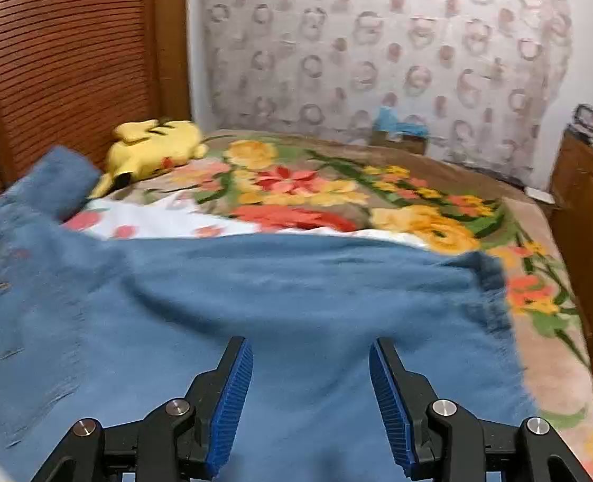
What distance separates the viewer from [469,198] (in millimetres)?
1119

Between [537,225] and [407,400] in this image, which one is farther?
[537,225]

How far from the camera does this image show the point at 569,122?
1412 mm

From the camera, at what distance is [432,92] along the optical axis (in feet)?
5.683

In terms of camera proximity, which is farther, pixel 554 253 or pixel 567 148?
pixel 567 148

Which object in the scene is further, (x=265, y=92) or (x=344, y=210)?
(x=265, y=92)

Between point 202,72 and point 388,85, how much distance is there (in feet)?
4.107

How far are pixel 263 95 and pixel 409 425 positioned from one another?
89.56 inches

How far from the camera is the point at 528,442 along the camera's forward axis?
56 mm

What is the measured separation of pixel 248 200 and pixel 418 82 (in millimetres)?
1370

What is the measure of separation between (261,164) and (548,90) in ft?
5.443

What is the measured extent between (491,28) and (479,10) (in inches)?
4.79

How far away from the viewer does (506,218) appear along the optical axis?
1.033 m

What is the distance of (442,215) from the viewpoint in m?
1.015

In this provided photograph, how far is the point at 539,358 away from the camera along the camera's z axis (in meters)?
0.522

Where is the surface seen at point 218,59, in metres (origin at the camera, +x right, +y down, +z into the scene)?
(-0.530, -1.244, 2.032)

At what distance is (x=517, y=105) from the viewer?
1.516 m

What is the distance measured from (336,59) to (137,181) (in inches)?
55.67

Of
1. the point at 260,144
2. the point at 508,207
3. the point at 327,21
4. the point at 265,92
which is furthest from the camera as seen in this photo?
the point at 265,92

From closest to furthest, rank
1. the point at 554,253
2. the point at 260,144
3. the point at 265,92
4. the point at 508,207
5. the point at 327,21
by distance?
the point at 554,253 → the point at 508,207 → the point at 260,144 → the point at 327,21 → the point at 265,92

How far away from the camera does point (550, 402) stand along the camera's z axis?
0.433 m

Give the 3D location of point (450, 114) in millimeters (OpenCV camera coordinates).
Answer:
(892, -756, 1747)

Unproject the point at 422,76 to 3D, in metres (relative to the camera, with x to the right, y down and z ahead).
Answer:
(0.719, -0.971, 1.709)
